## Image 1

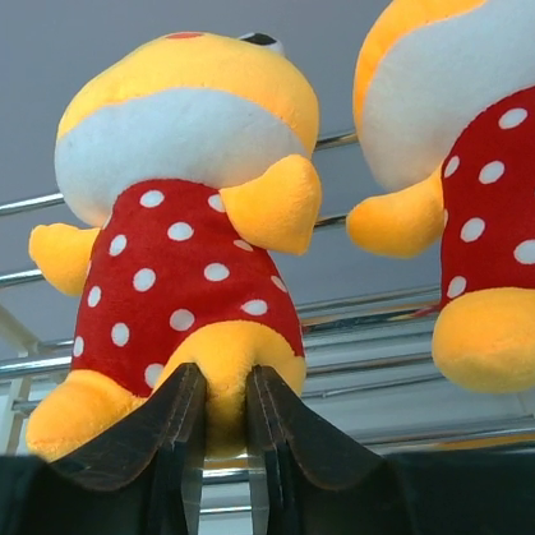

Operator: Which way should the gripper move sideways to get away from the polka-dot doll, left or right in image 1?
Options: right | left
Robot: right
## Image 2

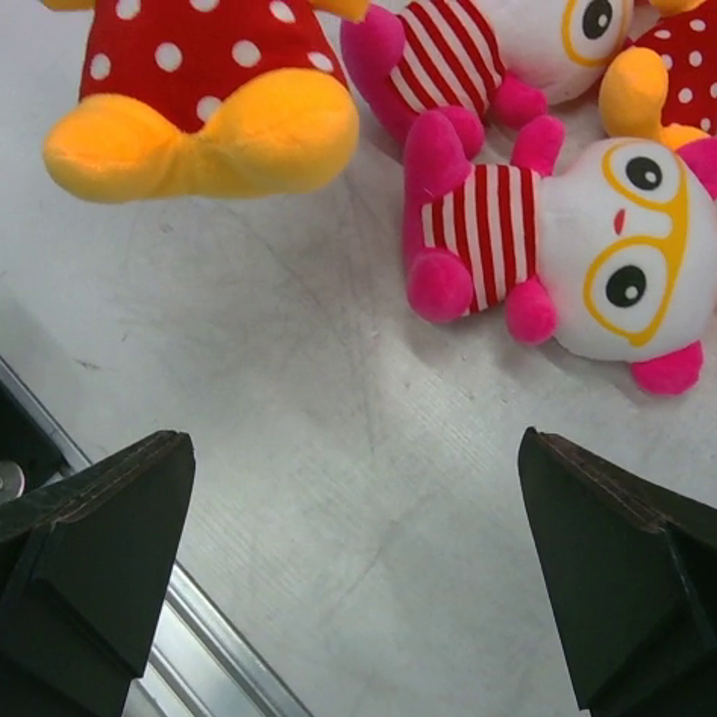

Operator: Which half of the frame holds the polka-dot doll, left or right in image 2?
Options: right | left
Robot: left
